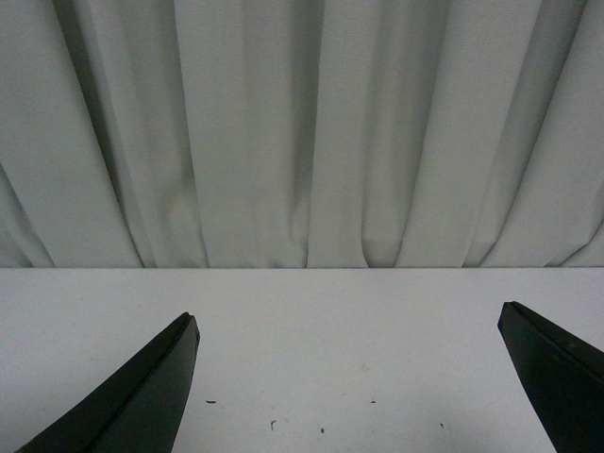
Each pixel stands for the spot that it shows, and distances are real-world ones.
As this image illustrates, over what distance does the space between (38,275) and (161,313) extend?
8.65 inches

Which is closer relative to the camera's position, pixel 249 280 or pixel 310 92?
pixel 310 92

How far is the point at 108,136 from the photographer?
433 millimetres

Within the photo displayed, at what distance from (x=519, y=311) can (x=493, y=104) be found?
0.35 m

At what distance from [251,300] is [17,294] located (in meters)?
0.31

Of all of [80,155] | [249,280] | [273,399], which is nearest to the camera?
[273,399]

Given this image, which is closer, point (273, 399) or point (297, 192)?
point (273, 399)

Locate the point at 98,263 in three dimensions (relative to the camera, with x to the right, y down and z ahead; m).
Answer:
(-0.293, 0.047, 0.538)

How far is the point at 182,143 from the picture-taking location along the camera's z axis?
0.43m

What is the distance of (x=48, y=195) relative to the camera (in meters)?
0.46

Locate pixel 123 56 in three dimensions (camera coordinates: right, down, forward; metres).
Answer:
(-0.172, -0.168, 0.358)

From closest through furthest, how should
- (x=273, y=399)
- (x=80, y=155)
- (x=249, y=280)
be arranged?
(x=273, y=399), (x=80, y=155), (x=249, y=280)

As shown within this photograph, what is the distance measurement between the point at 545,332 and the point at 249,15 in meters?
0.36

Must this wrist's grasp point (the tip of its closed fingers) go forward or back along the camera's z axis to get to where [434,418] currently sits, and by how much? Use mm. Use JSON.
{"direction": "forward", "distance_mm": 240}

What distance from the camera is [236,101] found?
0.38 m

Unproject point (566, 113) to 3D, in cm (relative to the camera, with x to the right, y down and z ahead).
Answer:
(27.2, -12.1, 38.3)

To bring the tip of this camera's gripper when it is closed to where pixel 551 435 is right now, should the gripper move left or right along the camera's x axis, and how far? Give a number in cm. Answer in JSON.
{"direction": "right", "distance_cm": 4.6}

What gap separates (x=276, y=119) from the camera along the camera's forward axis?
0.40 metres

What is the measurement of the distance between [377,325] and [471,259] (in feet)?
0.61

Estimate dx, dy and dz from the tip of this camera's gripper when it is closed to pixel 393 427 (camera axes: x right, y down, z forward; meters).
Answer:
(0.073, 0.153, 0.234)

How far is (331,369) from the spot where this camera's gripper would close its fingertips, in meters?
0.31

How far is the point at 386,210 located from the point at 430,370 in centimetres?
19.4

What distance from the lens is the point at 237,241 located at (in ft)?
1.66

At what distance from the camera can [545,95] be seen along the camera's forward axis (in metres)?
0.39

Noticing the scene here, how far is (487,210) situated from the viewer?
470 mm

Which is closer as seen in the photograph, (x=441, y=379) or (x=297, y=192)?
(x=441, y=379)

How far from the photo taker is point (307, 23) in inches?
14.19
